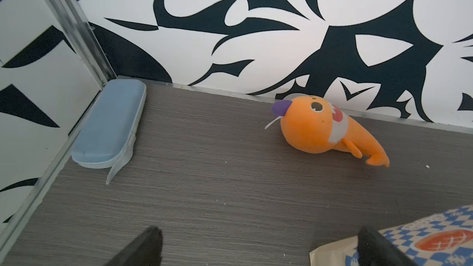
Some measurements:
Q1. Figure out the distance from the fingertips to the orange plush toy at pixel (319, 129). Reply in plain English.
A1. The gap from the gripper tips to the orange plush toy at pixel (319, 129) is around 275 mm.

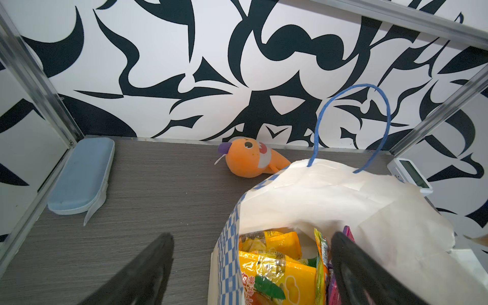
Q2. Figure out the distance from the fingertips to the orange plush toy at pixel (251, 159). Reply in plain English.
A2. The gap from the gripper tips to the orange plush toy at pixel (251, 159) is around 333 mm.

